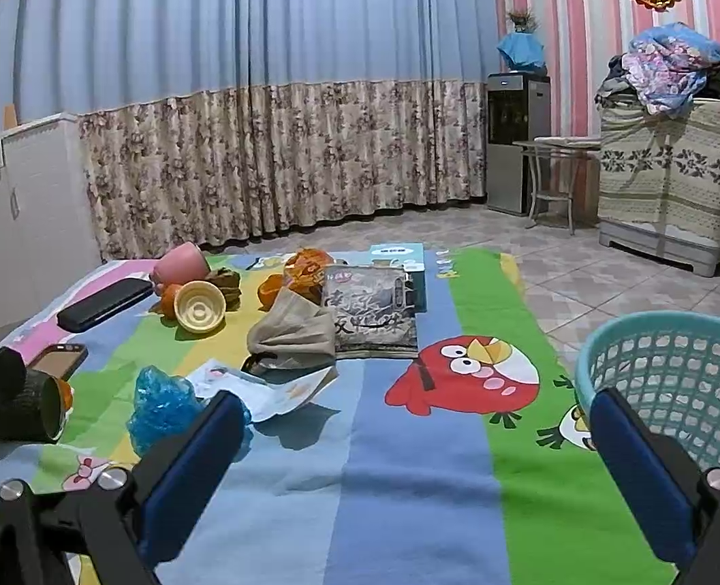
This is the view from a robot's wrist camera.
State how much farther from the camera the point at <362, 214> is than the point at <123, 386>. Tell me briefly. 254 cm more distance.
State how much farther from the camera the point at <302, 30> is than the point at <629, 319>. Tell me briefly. 189 cm more distance.
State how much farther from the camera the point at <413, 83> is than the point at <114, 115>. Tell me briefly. 73 cm more distance.
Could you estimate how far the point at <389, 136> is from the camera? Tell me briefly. About 276 cm.
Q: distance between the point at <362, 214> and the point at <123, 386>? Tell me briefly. My estimate is 263 cm.
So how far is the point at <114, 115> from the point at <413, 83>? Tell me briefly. I'd say 199 cm.
